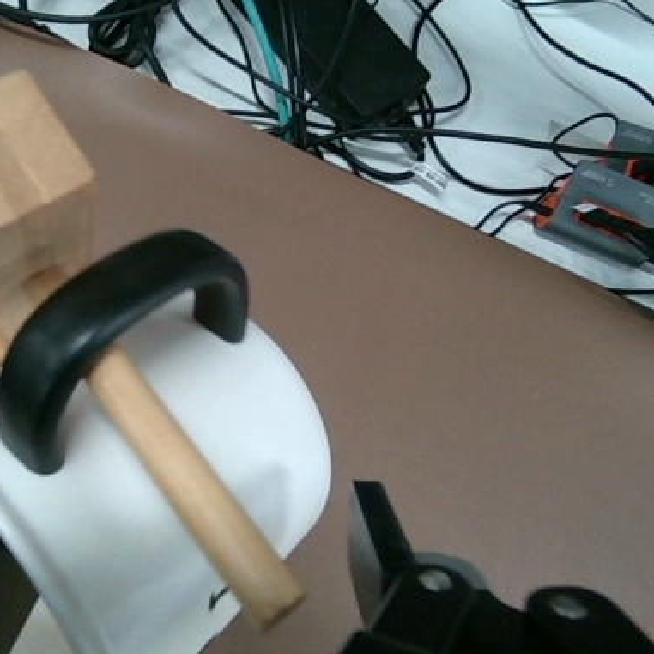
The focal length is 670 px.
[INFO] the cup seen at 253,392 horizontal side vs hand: right
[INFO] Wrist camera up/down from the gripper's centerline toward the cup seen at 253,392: up
